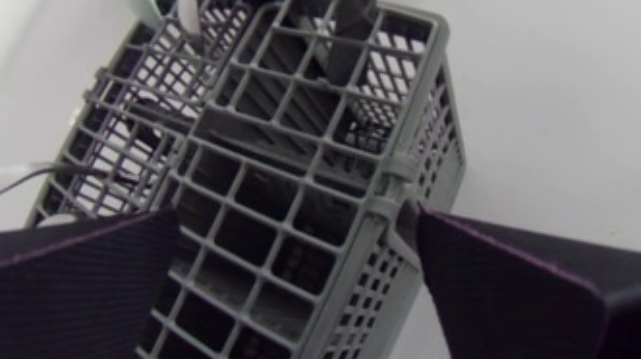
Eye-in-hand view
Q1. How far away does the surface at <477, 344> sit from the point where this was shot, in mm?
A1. around 72 mm

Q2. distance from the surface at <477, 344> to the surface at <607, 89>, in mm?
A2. around 209 mm

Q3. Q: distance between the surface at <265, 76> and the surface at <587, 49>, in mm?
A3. around 199 mm

